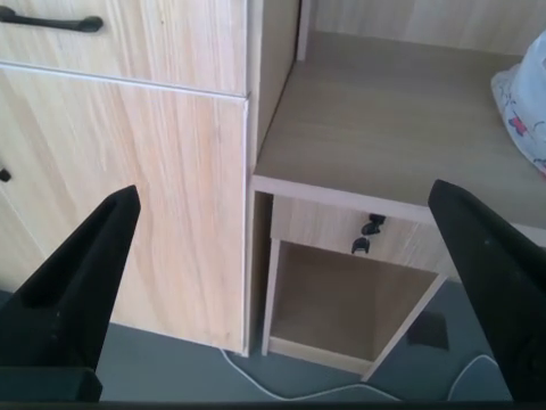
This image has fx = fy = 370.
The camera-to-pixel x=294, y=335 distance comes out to 905 millimeters.
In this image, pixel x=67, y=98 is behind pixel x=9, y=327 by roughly 388 millimeters.
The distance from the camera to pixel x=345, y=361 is 920 millimeters.
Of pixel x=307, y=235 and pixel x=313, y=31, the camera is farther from pixel x=313, y=31.
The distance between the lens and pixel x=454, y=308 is 1131 millimeters.
